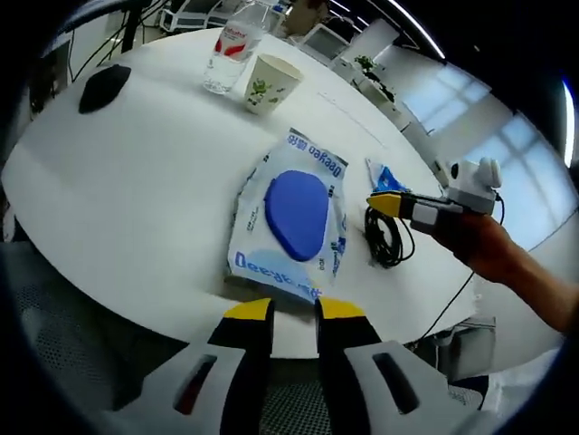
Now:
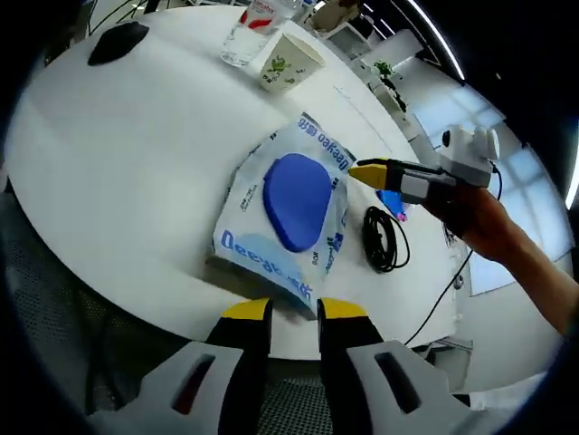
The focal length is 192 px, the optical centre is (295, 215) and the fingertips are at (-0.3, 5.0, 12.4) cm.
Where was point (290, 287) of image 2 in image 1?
[301, 293]
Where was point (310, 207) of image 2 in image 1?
[311, 218]
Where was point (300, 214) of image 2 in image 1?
[302, 226]
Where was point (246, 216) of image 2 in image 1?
[253, 236]
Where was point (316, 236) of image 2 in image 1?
[319, 244]
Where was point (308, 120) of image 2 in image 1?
[296, 136]
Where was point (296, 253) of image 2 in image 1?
[302, 262]
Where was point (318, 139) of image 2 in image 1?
[309, 151]
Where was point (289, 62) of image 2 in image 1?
[269, 83]
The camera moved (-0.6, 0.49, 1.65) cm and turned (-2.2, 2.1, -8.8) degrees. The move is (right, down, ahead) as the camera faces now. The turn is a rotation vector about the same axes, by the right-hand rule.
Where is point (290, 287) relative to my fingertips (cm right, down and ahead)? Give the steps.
In image 1: (301, 293)
Lens distortion: small
Corrected for the turn = (301, 293) rotated by (2.2, -2.1, 8.8) degrees = (283, 284)
Parallax in x = 283 - 290 = -7 px, too small to triangulate
Estimated depth ≈ 12.4 cm
Right of the camera ≈ -0.3 cm
Down from the camera ≈ 4.9 cm
From the fingertips = (right, down, depth) - fingertips = (-0.3, 4.9, 12.4) - (-0.3, 5.0, 12.4) = (0.0, -0.1, 0.0) cm
Would the fingertips close on that exact spot? yes
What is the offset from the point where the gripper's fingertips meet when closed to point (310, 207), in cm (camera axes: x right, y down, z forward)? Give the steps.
In image 1: (311, 218)
Lens distortion: small
Corrected for the turn = (311, 218) rotated by (2.2, -2.1, 8.8) degrees = (304, 213)
Parallax in x = 304 - 310 = -6 px, too small to triangulate
Estimated depth ≈ 18.7 cm
Right of the camera = (x - centre x) * depth / focal length = (310 - 295) * 18.7 / 192 = 1.5 cm
Down from the camera = (y - centre y) * depth / focal length = (207 - 215) * 18.7 / 192 = -0.8 cm
From the fingertips = (right, down, depth) - fingertips = (1.5, -0.8, 18.7) - (-0.3, 5.0, 12.4) = (1.8, -5.8, 6.3) cm
Would the fingertips close on that exact spot? no
